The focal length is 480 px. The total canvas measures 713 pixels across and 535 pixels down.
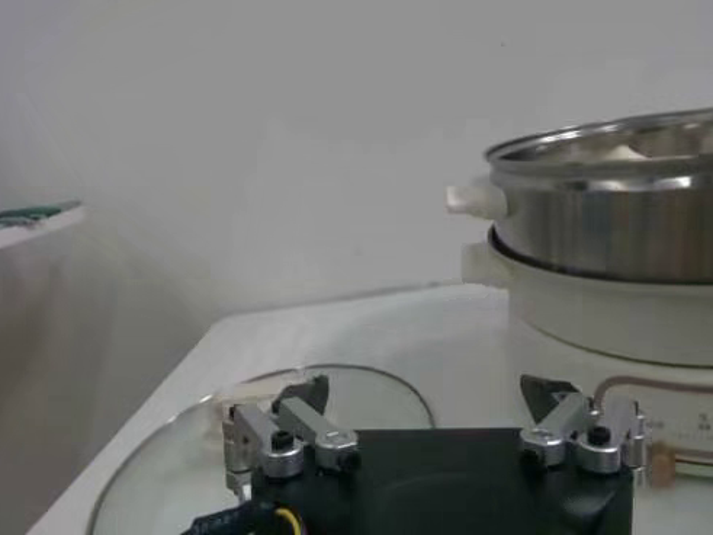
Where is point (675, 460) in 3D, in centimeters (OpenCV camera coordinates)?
(20.9, 12.6, 29.1)

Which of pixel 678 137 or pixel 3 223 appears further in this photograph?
pixel 3 223

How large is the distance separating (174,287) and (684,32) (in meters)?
0.813

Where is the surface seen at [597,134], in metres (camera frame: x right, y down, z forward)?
(0.242, -0.134, 0.458)

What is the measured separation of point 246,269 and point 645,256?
59.7cm

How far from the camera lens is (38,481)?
93.3cm

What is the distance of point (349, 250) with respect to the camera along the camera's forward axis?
0.728m

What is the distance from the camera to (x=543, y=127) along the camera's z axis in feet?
2.106

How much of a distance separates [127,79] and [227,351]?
0.398 meters

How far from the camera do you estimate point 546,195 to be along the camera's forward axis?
302 millimetres

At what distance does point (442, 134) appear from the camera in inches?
25.98

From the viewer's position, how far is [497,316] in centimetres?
59.7

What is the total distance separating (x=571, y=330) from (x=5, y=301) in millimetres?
870

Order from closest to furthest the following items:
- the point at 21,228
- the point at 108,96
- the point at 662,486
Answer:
the point at 662,486, the point at 21,228, the point at 108,96

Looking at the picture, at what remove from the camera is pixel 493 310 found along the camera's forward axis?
0.613 metres

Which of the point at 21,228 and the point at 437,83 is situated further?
the point at 437,83

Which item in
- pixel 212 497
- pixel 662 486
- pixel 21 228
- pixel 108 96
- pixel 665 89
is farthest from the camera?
pixel 108 96

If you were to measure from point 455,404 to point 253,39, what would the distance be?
53.1 centimetres

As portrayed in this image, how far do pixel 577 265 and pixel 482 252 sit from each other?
0.366 feet

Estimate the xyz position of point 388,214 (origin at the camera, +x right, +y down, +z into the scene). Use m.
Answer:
(0.049, -0.078, 0.704)

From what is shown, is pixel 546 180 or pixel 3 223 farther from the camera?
pixel 3 223

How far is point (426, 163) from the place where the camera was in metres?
0.675

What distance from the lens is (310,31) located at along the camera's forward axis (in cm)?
63.8
